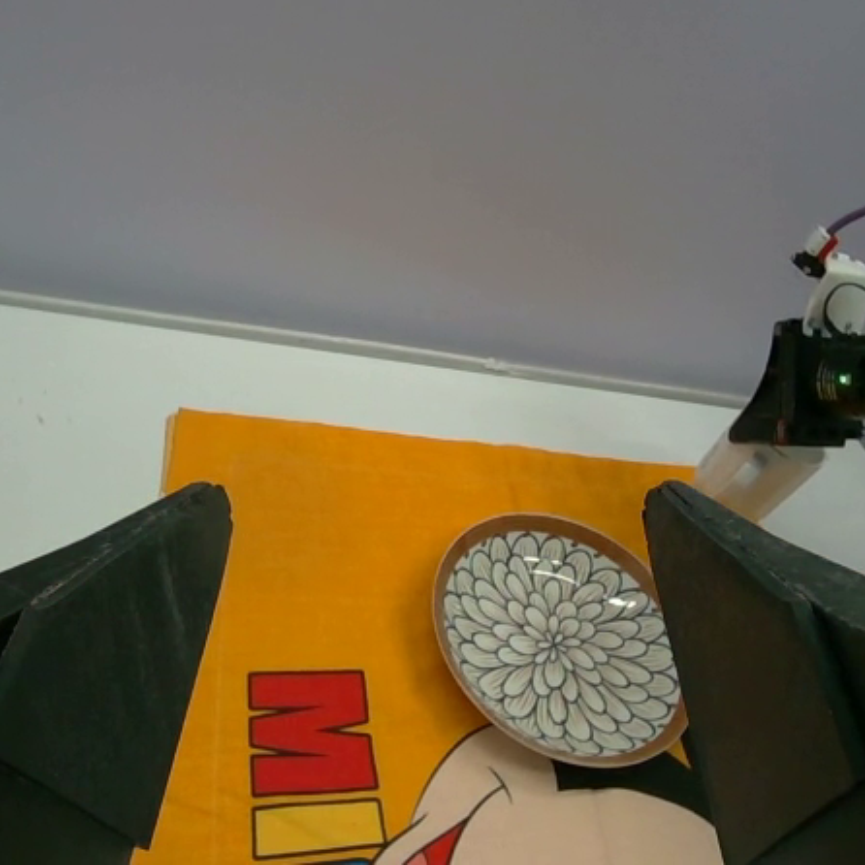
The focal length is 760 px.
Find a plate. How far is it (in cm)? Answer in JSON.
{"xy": [549, 621], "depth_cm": 57.2}
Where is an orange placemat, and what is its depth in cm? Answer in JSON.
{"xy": [326, 718], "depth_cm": 46.7}
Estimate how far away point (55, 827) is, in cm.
8.8
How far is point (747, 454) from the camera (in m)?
0.648
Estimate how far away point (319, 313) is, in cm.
75.4
